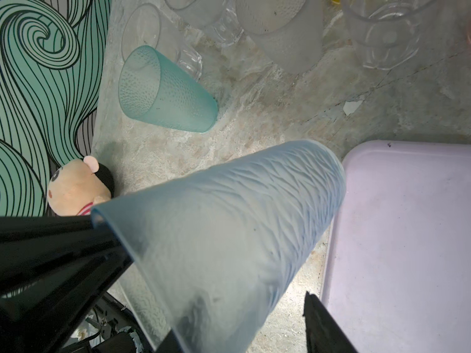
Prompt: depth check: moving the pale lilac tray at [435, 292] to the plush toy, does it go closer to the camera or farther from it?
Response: farther

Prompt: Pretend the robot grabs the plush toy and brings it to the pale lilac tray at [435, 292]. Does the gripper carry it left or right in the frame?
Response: right

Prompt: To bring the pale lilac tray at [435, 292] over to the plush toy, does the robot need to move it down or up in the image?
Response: up

